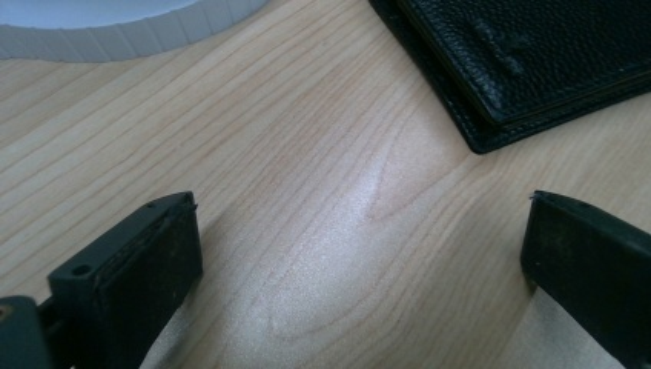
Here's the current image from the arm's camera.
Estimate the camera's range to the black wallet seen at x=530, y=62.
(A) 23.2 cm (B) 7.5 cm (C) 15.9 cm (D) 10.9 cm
D
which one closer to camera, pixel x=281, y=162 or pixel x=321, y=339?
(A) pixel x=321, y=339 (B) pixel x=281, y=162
A
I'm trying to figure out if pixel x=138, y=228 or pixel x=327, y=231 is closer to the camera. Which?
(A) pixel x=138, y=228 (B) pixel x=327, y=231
A
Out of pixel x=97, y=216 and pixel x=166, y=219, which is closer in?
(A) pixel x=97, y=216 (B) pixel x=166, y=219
B
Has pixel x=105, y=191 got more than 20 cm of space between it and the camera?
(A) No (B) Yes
A
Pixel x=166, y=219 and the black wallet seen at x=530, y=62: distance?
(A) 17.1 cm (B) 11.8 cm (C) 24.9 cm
B
